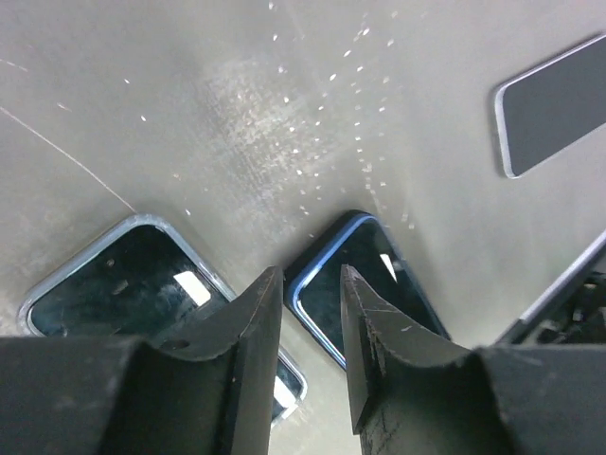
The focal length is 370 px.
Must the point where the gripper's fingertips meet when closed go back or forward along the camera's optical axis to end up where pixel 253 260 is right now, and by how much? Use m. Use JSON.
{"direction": "forward", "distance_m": 0.058}

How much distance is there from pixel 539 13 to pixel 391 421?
317 mm

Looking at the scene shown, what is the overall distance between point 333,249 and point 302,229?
22 millimetres

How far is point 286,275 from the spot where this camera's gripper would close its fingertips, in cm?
6.7

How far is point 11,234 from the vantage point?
0.155 meters

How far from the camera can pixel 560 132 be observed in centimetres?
29.4

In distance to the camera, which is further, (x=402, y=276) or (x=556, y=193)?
(x=556, y=193)

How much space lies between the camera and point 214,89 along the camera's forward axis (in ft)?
0.585

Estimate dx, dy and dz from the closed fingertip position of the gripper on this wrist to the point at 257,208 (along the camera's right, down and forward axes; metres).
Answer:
(-0.029, -0.030, 0.052)

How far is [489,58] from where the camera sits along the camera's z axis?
253 millimetres

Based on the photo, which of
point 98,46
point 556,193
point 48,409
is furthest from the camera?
point 556,193

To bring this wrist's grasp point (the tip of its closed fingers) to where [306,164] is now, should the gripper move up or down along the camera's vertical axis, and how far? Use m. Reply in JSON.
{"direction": "up", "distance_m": 0.055}

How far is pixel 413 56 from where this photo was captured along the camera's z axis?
0.738 ft

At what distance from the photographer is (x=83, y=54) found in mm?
153

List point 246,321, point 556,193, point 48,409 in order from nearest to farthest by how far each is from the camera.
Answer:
point 48,409 < point 246,321 < point 556,193

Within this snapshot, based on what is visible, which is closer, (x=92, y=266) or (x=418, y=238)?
(x=92, y=266)

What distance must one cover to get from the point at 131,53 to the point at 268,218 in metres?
0.101

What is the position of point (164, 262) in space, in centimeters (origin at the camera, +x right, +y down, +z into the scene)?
(-6.8, 1.6, 17.5)

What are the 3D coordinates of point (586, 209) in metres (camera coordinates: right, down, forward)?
(0.267, -0.017, 0.350)

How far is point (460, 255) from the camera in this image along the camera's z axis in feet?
0.929

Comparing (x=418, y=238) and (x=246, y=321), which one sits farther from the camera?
(x=418, y=238)

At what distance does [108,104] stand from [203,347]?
0.445 feet

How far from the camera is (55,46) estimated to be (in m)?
0.148

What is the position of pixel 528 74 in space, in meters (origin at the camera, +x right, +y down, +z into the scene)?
(0.161, -0.112, 0.266)

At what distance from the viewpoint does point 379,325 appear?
8.6cm

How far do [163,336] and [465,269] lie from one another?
0.735 ft

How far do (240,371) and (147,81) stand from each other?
0.149 m
